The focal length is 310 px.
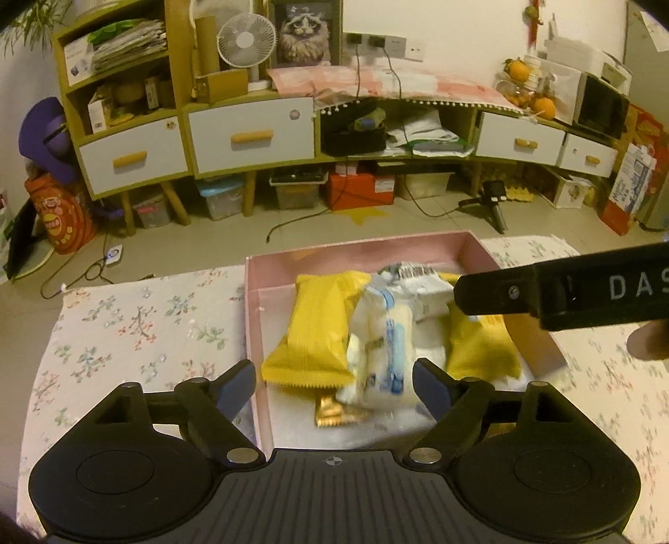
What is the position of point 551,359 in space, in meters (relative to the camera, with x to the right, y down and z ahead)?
(0.193, 0.063, 0.226)

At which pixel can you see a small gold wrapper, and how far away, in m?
(334, 411), 0.224 m

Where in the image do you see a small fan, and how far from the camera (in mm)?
(246, 40), 689 mm

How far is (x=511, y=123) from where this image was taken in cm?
87.9

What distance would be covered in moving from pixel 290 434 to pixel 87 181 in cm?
105.7

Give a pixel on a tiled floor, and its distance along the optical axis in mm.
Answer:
(234, 242), 937 mm

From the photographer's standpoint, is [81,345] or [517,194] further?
[517,194]

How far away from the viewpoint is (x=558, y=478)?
0.043 meters

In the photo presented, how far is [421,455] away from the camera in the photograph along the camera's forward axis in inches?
2.38

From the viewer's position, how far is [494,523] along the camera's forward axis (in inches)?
1.46

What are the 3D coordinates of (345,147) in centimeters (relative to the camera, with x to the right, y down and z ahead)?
(3.2, -43.7, 89.3)

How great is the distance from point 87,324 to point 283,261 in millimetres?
258

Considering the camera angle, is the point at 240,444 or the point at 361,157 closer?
the point at 240,444

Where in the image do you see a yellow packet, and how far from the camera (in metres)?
(317,330), 0.229 metres

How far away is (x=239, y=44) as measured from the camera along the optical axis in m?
0.697

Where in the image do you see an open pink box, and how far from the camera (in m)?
(468, 247), 0.344 m

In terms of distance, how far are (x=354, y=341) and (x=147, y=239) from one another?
3.301ft

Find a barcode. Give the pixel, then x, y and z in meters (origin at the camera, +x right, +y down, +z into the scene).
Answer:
[416, 271], at (0.074, -0.016, 0.279)

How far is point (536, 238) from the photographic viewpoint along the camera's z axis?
1.389 ft

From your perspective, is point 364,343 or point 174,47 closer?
point 364,343

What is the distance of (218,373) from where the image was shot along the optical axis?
0.855ft

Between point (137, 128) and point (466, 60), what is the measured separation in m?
1.247

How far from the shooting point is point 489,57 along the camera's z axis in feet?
3.080
